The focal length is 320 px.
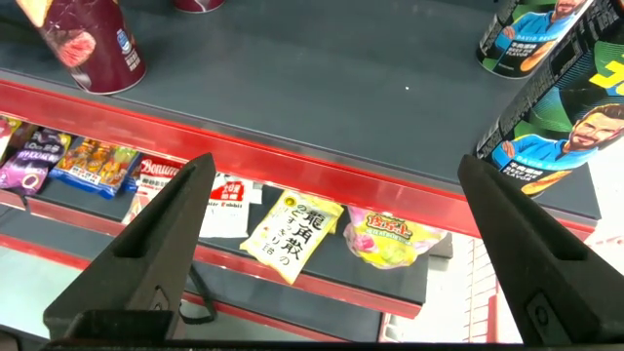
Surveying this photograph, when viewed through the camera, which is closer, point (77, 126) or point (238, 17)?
point (77, 126)

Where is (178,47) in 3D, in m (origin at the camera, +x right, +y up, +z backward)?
(-0.145, 0.142, -0.353)

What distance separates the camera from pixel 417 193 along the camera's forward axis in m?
0.274

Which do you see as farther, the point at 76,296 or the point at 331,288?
the point at 331,288

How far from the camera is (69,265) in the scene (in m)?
1.146

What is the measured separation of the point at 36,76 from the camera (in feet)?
1.047

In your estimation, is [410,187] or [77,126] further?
[77,126]

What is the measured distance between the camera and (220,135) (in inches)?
11.47

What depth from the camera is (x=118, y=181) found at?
712mm

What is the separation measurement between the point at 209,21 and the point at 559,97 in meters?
0.360

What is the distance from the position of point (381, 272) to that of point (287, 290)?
0.464 m

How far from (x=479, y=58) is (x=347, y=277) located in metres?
0.469

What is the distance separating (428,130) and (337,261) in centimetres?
43.9

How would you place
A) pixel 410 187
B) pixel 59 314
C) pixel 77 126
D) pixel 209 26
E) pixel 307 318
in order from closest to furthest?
pixel 59 314 → pixel 410 187 → pixel 77 126 → pixel 209 26 → pixel 307 318

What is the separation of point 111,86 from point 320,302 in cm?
90.6

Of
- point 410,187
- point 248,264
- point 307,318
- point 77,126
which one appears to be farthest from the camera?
point 307,318

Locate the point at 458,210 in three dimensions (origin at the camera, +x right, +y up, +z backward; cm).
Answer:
(12.8, -3.0, -27.5)

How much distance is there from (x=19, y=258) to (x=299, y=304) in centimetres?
104.9

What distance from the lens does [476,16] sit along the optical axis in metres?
0.421

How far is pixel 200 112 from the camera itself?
0.986 ft

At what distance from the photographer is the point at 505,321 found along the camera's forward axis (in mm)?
420

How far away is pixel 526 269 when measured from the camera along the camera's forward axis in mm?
85

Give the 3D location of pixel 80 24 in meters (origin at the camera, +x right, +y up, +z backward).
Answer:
(-0.181, 0.118, -0.251)
